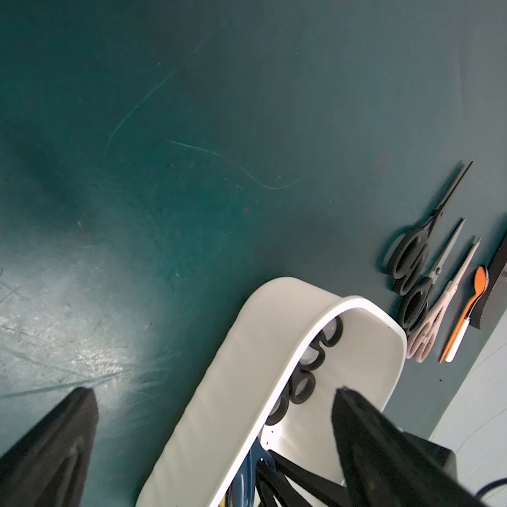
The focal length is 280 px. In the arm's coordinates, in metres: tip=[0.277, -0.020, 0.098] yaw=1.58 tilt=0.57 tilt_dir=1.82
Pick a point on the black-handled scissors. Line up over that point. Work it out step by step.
Black-handled scissors: pixel (410, 256)
Where the gripper would land: (136, 293)
Offset right in the image ~ 0.306 m
Offset up in the image ~ -0.039 m, after correcting for the viewing angle (in raw pixels, the point is above the landing spot)
Image right, in the arm's axes = (cos(yaw), sin(yaw)) = (cos(1.58), sin(1.58)) = (-0.009, 1.000)
Image up, in the arm's axes = (-sin(yaw), cos(yaw)) = (-1.000, -0.009)
Move = offset right * image right + offset up * image up = 0.306 * (-0.009, 1.000) + (-0.039) * (-1.000, -0.009) = (0.036, 0.306) m
New position = tip + move = (0.277, -0.020) + (0.036, 0.306) = (0.313, 0.286) m
Length of the move = sqrt(0.036**2 + 0.306**2) = 0.308 m
Lined up already (within 0.02 m)? 0.308 >= 0.02, so no
